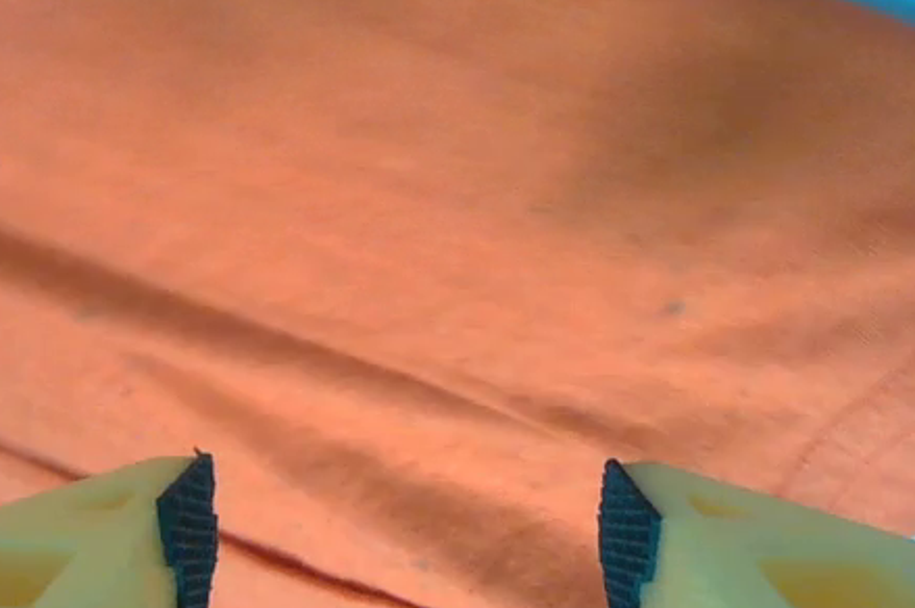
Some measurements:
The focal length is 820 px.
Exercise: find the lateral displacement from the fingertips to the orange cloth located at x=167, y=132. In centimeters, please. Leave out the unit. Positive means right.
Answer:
-4.0
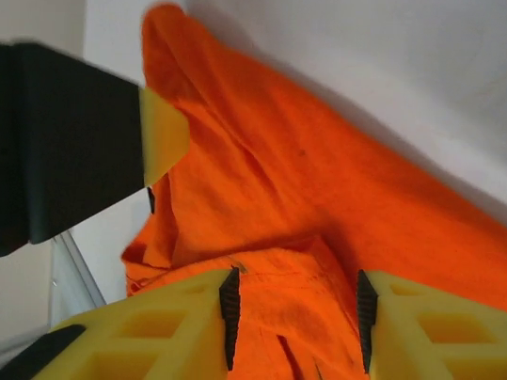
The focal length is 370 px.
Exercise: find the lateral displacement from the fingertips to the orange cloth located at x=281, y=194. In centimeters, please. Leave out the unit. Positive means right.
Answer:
-0.8
